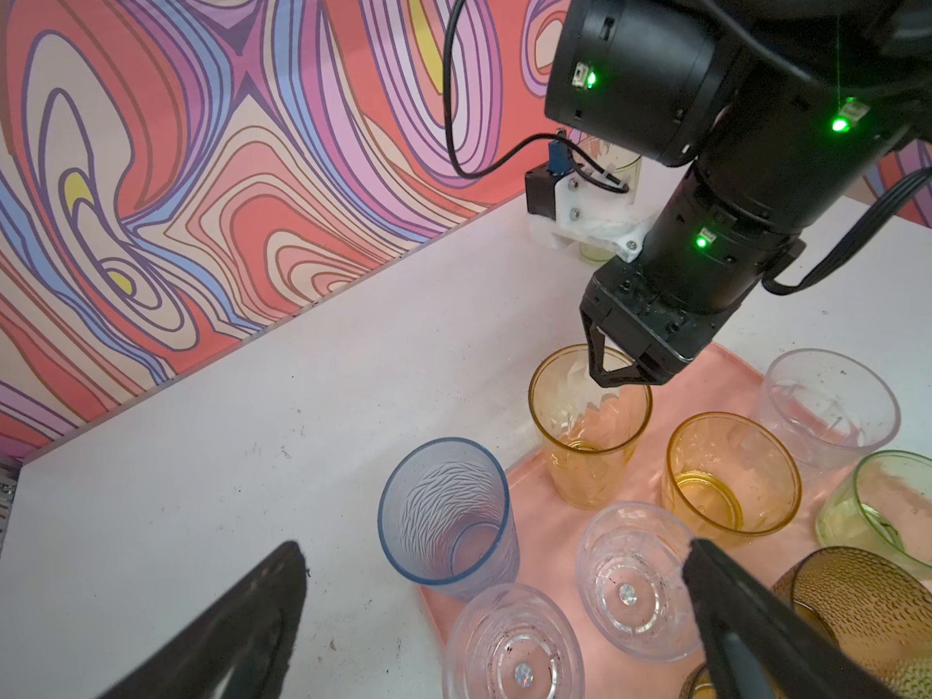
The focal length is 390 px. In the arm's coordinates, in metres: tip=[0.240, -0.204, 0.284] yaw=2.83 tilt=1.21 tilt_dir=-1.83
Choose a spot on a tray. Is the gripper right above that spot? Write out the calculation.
Tray: at (544, 574)
Going straight down, the gripper lands at: (541, 671)
Error right in the image ≈ 0.007 m
Error up in the image ≈ 0.061 m
Image right, in the arm's axes = (cos(yaw), sin(yaw)) = (cos(2.83), sin(2.83)) = (-0.952, 0.307)
Image up, in the arm's axes = (-sin(yaw), cos(yaw)) = (-0.307, -0.952)
Move = error right · image right + error up · image up = 0.007 · (-0.952, 0.307) + 0.061 · (-0.307, -0.952) = (-0.025, -0.056) m
Goal = tip + move = (0.240, -0.204) + (-0.025, -0.056) = (0.215, -0.260) m
Length of the move = √((-0.025)² + (-0.056)²) = 0.061 m
Lined up (within 0.02 m)? 0.061 ≥ 0.02, so no
